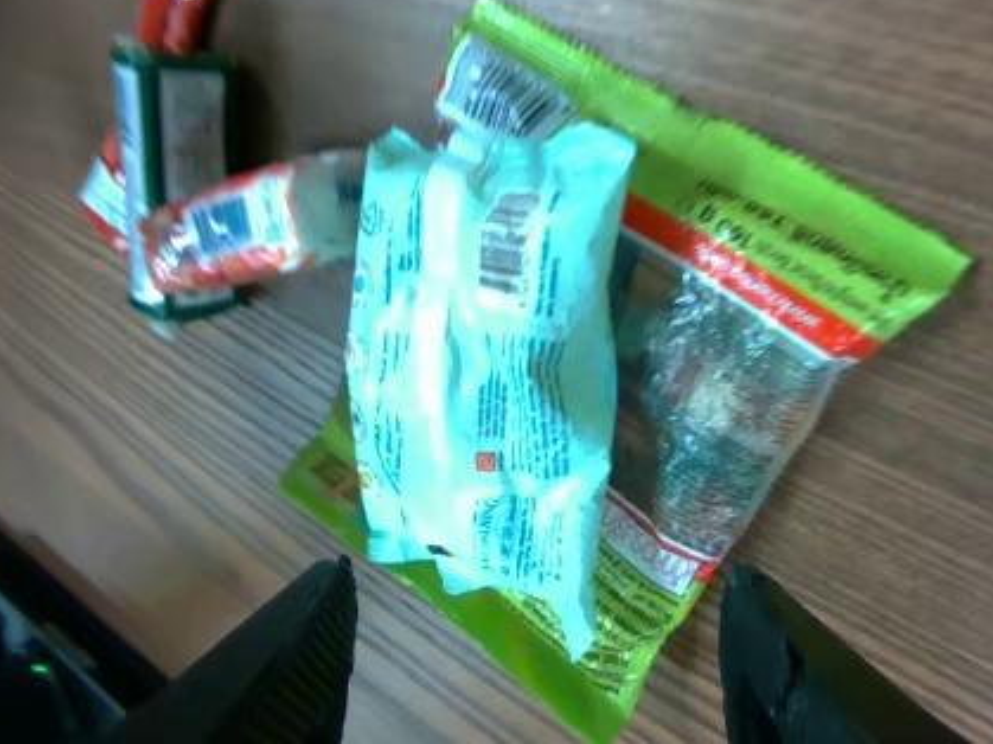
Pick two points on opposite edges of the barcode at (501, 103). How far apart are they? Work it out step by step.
True size ≈ 2.0 cm
Endpoints: (487, 129), (523, 65)
Apparent size = sqrt((523 - 487)^2 + (129 - 65)^2) = 73 px
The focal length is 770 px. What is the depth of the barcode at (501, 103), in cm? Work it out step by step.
Depth = focal length * true size / apparent size = 770 * 2.0 / 73 = 21.1 cm
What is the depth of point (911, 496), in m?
0.19
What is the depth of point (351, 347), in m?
0.21
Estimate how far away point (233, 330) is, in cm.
30.8
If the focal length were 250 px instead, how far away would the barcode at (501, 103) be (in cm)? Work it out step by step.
Depth = focal length * true size / apparent size = 250 * 2.0 / 73 = 6.8 cm
